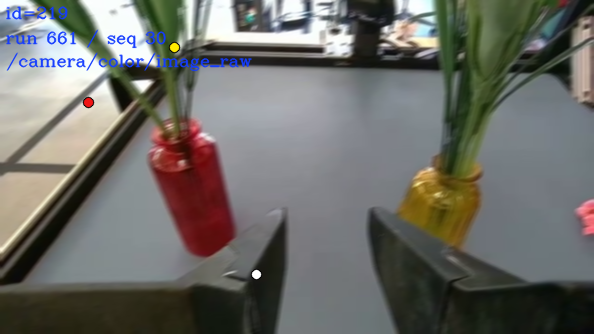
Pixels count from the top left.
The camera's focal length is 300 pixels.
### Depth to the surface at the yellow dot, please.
0.168 metres

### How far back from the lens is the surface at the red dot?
2.089 metres

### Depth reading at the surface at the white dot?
0.062 metres

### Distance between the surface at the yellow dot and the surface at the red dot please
2.420 metres

